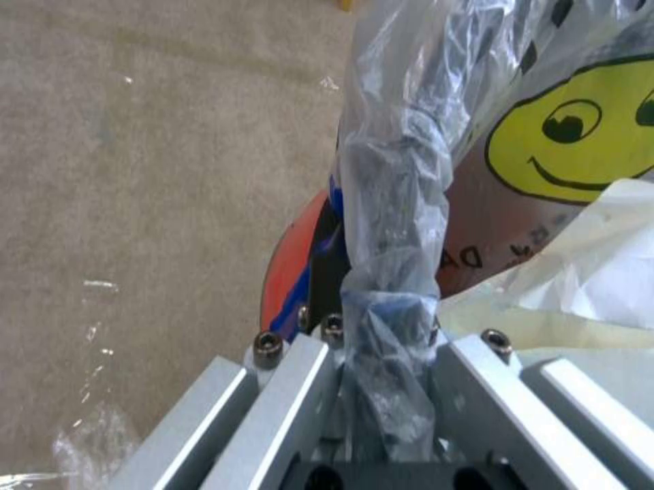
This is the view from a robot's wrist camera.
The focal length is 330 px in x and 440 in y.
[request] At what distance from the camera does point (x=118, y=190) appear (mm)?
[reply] Around 511 millimeters.
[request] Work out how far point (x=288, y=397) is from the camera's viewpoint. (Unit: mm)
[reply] Roughly 74 millimeters from the viewpoint.
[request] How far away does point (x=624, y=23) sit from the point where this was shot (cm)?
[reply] Depth: 13.9 centimeters.
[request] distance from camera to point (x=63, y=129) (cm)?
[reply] Close to 52.2 centimeters.
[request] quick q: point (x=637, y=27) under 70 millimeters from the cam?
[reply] no
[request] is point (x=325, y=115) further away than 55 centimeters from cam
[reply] yes
